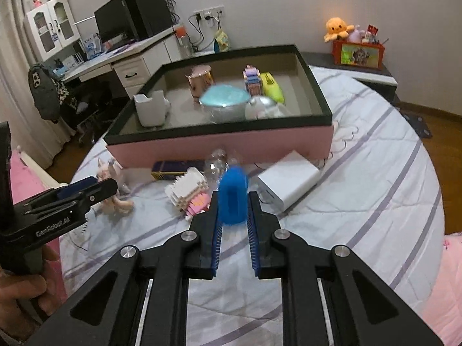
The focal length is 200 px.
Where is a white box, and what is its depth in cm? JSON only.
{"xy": [289, 182], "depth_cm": 17.5}
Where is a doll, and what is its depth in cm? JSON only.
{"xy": [115, 198], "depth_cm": 19.3}
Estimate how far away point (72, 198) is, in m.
0.13
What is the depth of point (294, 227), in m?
0.16
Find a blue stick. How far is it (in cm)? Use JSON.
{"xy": [234, 198], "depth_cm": 11.5}
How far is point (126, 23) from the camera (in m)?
1.22
